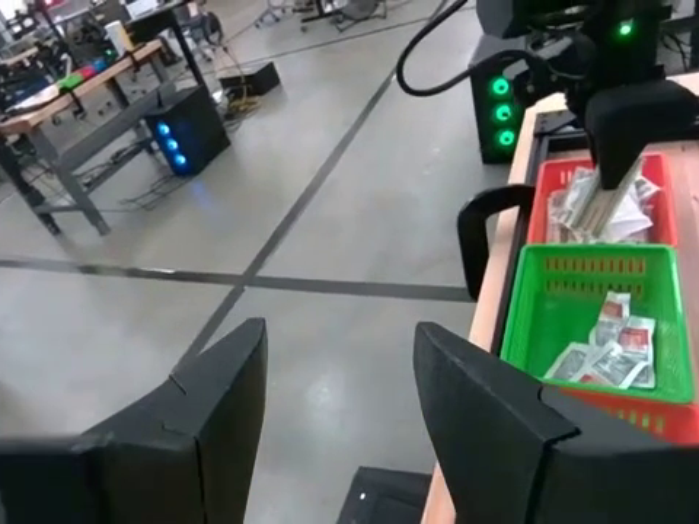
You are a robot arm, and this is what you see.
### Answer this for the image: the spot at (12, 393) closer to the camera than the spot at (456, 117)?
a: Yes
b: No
a

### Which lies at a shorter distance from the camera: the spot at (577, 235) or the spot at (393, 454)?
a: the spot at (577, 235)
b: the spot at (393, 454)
a

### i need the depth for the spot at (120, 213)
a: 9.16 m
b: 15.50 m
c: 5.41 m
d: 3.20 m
d

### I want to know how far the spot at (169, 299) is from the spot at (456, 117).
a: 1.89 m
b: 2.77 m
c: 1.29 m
a

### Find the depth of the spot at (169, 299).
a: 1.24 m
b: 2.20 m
b

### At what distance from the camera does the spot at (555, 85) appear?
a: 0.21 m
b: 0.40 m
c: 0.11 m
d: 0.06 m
b

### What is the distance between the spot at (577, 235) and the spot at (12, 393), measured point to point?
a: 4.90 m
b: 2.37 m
b

